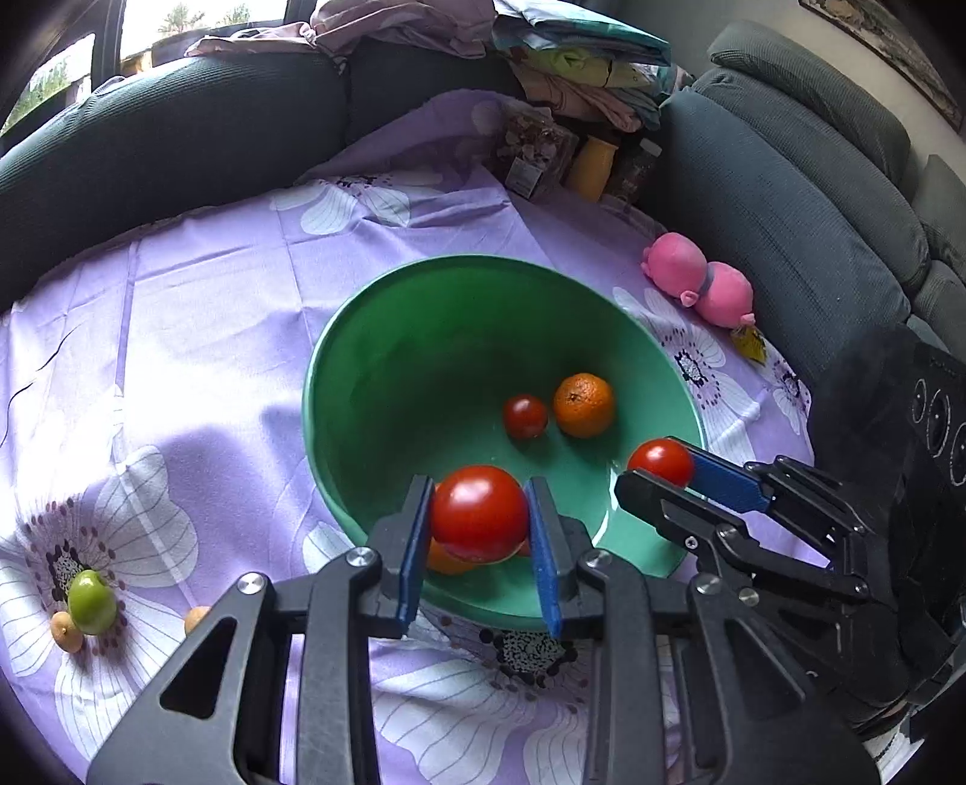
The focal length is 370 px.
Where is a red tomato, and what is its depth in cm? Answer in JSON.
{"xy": [480, 514], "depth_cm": 10.1}
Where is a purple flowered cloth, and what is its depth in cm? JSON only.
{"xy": [200, 314], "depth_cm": 22.5}
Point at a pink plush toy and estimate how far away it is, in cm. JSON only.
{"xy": [701, 284], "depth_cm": 41.9}
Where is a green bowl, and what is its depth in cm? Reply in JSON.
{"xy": [387, 339], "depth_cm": 21.3}
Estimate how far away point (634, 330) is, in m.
0.221
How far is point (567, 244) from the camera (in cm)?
42.2
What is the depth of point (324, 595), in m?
0.063
